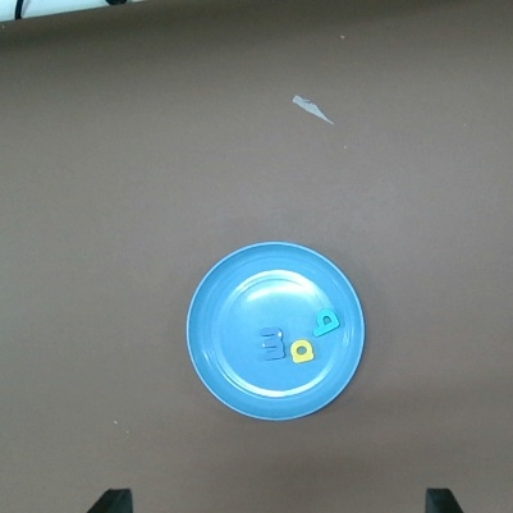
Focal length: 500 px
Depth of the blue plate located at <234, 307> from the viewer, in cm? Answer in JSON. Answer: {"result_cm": 56.4}
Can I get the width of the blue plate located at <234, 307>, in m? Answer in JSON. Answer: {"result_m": 0.198}
